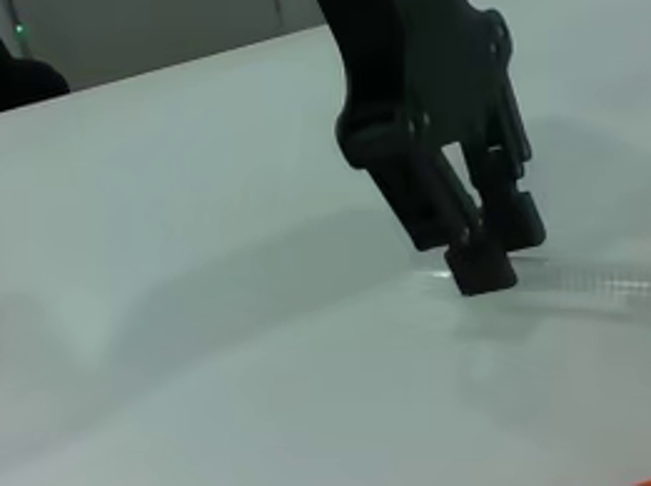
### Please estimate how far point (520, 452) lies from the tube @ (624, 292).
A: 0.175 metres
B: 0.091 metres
B

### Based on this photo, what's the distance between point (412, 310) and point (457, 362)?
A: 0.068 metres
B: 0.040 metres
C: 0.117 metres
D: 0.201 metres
B

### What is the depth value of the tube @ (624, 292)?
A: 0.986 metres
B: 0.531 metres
B

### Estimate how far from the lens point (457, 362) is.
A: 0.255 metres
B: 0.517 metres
B

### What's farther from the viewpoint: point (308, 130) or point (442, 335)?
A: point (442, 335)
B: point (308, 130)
B

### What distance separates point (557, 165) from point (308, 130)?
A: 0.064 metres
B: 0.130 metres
B

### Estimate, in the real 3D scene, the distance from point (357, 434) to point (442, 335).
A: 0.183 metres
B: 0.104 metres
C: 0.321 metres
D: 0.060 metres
D

